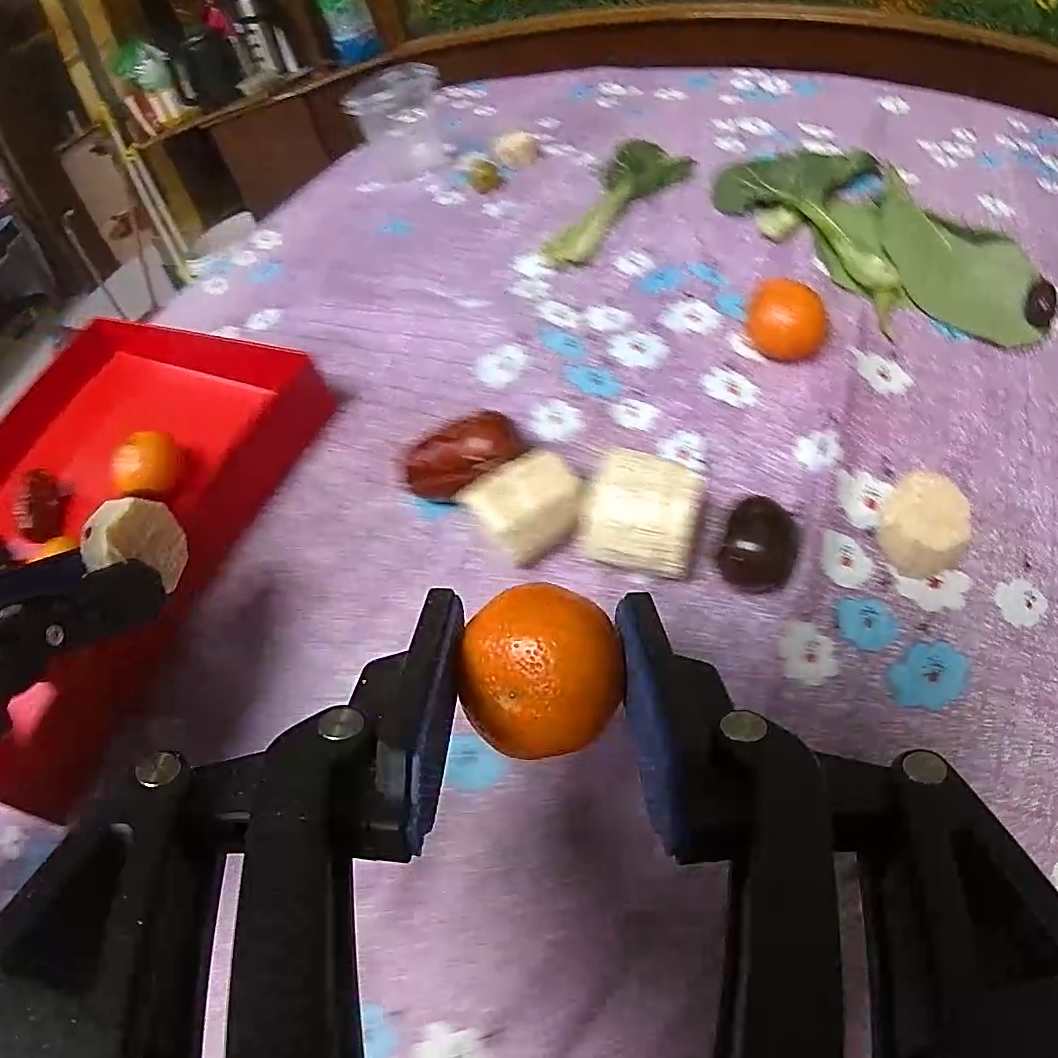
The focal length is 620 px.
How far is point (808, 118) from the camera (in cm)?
40.5
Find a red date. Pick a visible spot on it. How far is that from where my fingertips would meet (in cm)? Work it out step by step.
Where the fingertips would meet: pixel (536, 618), depth: about 12.9 cm
Red date: pixel (465, 451), depth: about 20.8 cm
Forward = object depth - fingertip depth = 20.8 - 12.9 = 7.9 cm
Right of the fingertips: about -2.3 cm
Down from the fingertips: about -3.6 cm
Total distance = sqrt(forward^2 + right^2 + down^2) = sqrt(7.9^2 + (-2.3)^2 + (-3.6)^2) = 9.0 cm
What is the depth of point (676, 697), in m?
0.08
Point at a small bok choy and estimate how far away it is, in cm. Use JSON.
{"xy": [623, 189], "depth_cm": 34.8}
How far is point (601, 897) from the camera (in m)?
0.12
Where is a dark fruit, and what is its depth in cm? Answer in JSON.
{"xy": [760, 541], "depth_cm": 16.4}
